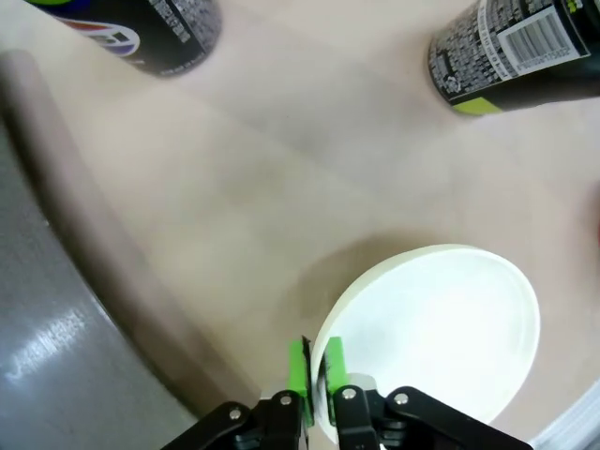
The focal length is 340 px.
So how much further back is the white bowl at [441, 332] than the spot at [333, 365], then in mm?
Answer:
40 mm.
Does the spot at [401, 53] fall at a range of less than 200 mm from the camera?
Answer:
Yes.
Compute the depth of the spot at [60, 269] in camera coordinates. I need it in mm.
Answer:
156 mm.
